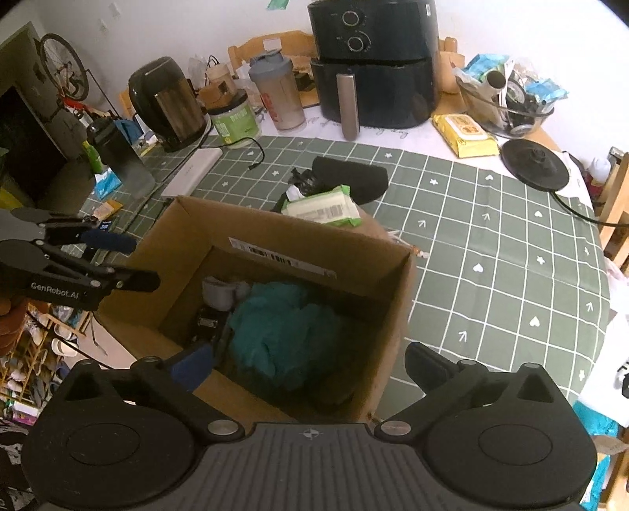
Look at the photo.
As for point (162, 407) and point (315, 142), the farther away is point (315, 142).
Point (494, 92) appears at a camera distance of 36.7 centimetres.
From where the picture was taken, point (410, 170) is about 47.4 centimetres away.
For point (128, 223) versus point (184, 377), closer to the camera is point (184, 377).
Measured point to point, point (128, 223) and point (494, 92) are 80.7 centimetres apart.
